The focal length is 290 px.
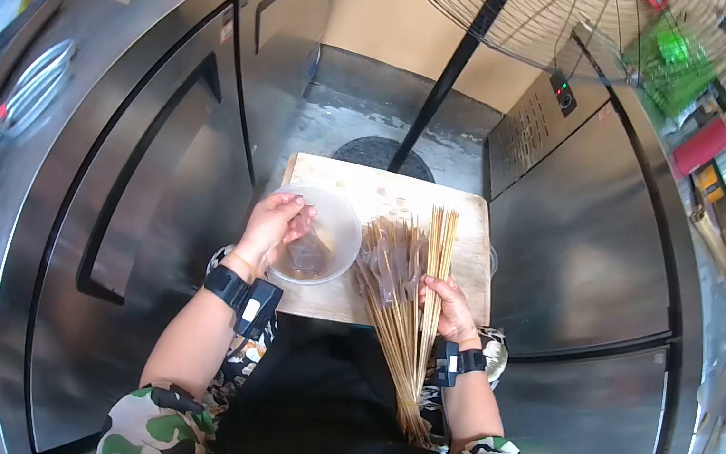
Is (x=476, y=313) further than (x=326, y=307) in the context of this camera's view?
Yes

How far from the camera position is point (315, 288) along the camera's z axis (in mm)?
531

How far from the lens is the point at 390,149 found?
43.40 inches

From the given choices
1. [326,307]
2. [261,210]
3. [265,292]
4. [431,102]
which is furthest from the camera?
[431,102]

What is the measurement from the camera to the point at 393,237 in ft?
1.778

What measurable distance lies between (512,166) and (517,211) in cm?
19.2

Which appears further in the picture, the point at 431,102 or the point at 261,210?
the point at 431,102

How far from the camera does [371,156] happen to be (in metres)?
1.065

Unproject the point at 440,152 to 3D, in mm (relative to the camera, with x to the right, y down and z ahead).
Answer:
(349, -339, 1258)

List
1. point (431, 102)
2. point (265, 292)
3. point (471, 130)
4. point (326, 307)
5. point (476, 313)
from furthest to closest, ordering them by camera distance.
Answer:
point (471, 130), point (431, 102), point (476, 313), point (326, 307), point (265, 292)

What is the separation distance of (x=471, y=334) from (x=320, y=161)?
458 mm

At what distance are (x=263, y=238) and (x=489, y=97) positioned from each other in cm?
108.6

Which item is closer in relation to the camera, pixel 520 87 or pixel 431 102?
pixel 431 102

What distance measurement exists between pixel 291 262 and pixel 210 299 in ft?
0.790

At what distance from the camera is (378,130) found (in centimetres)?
120.2

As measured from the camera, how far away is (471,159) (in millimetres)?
1304

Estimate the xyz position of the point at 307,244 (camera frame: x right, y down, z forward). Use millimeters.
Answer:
(-103, 33, 537)

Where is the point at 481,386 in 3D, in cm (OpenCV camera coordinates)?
(17.8, 24.4, 37.0)

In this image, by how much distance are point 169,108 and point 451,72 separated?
0.546 metres

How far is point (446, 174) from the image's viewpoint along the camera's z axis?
121.1 centimetres

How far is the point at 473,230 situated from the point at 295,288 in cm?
42.7

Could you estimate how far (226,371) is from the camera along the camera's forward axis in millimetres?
353

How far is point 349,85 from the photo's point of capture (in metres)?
1.138
